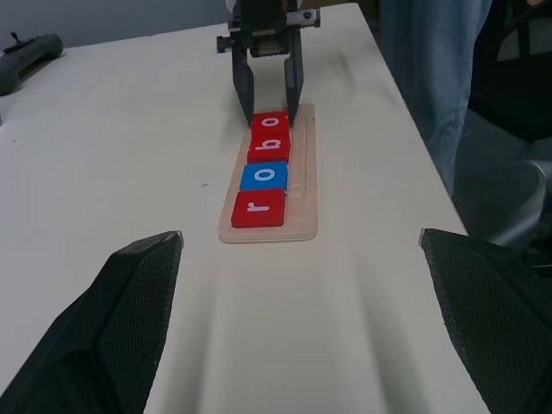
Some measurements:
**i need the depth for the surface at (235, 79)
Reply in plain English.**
It's roughly 29.5 centimeters from the lens.

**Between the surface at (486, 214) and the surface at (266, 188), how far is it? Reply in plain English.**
Best guess: 32.7 centimeters.

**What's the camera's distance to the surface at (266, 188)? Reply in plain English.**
I'd say 23.0 centimeters.

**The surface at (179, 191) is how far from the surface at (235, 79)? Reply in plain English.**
My estimate is 10.9 centimeters.

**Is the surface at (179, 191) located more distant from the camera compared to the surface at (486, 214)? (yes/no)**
No

